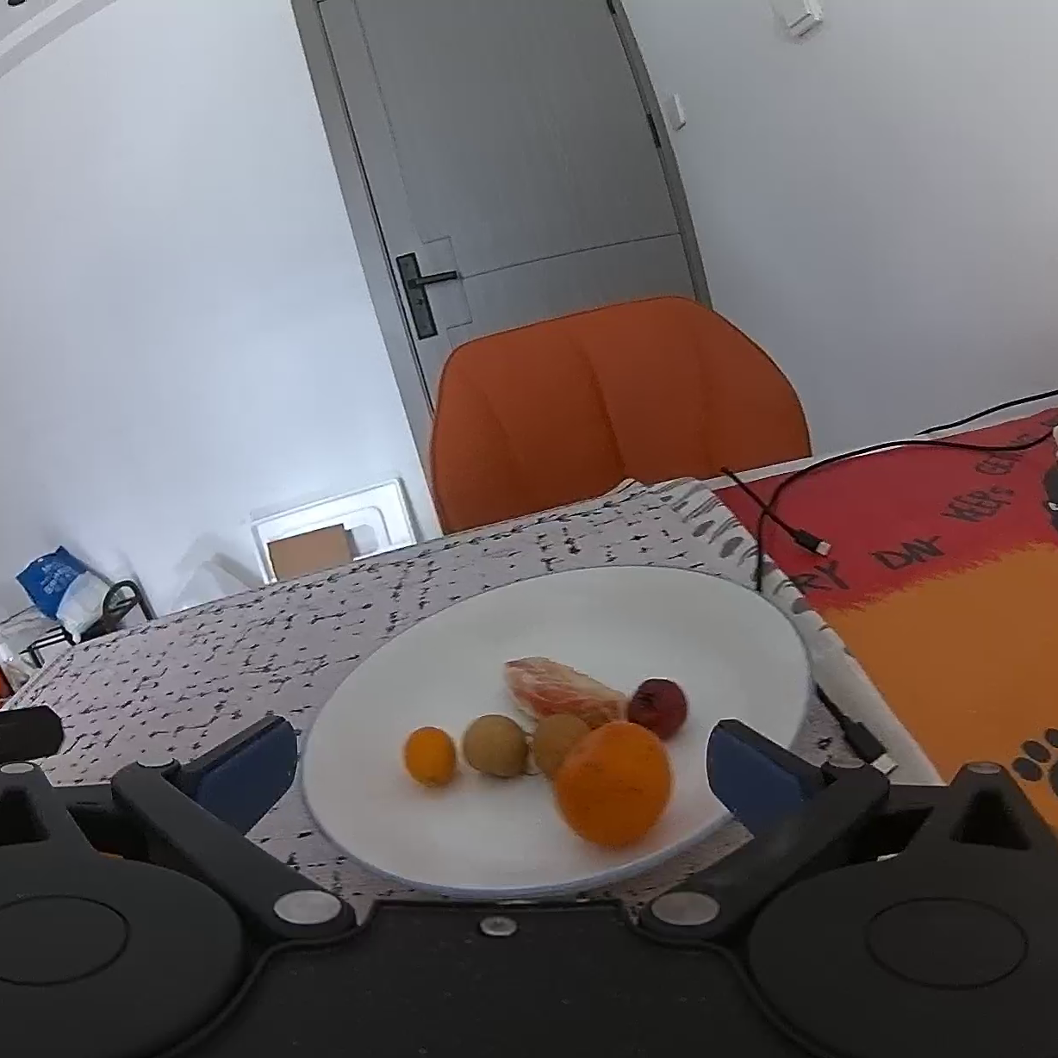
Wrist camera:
How wide is the kumquat where the fingers would close on it?
2.2 cm
Find the depth of the kumquat.
A: 52.2 cm
B: 25.2 cm
B
How far is it from the white plate at (696, 621) over to the segment at (563, 692)?
A: 1.6 cm
B: 3.4 cm
C: 7.2 cm
D: 15.2 cm
C
